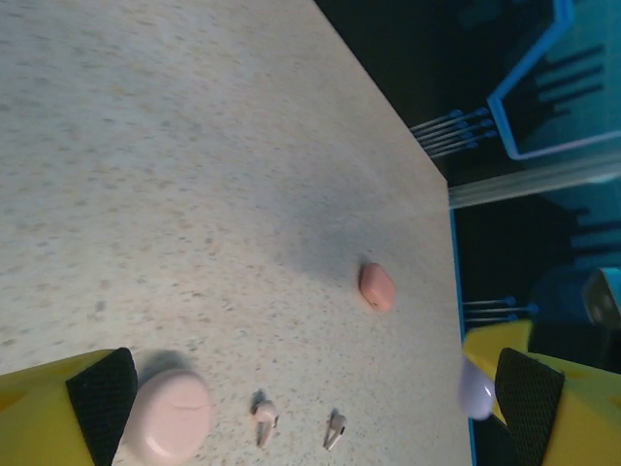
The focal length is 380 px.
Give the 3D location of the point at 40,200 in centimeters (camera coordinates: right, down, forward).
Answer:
(-13.2, -1.6, 18.3)

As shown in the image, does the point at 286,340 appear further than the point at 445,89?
No

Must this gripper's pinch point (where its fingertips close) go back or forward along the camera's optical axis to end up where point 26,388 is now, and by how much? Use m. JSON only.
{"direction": "back", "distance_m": 0.020}

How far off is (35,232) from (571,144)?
85.1cm

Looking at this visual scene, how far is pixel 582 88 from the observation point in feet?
1.939

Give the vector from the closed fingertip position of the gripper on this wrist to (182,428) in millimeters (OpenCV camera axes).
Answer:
(-70, 72, 109)

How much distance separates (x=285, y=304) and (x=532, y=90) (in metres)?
0.550

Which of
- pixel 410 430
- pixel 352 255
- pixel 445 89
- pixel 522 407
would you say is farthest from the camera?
pixel 445 89

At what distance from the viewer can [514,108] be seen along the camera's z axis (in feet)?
2.097

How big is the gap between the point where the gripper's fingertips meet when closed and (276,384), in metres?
0.222

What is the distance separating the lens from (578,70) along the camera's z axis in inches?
21.96

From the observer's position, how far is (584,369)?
78 millimetres

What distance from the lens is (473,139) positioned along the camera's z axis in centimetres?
72.3

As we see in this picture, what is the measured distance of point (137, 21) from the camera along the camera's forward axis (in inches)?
9.70

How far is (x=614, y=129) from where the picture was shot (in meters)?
0.675

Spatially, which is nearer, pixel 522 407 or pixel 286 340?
pixel 522 407

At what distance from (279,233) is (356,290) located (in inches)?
5.58

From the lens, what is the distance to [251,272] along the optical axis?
0.968 ft

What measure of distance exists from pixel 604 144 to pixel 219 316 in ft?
2.641

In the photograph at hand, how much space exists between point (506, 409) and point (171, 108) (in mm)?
255

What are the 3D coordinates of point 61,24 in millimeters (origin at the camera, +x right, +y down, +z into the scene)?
(-137, -114, 206)

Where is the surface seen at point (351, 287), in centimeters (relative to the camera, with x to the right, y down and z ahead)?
(4.6, 6.1, 42.0)

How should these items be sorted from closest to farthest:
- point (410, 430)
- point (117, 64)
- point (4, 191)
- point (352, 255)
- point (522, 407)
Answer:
point (522, 407)
point (4, 191)
point (117, 64)
point (352, 255)
point (410, 430)

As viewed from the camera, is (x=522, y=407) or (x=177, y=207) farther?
(x=177, y=207)

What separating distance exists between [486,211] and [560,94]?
0.317 m

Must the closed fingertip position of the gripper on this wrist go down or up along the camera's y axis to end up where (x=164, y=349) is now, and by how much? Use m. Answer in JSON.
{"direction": "down", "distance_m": 0.035}

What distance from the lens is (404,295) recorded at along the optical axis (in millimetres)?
542
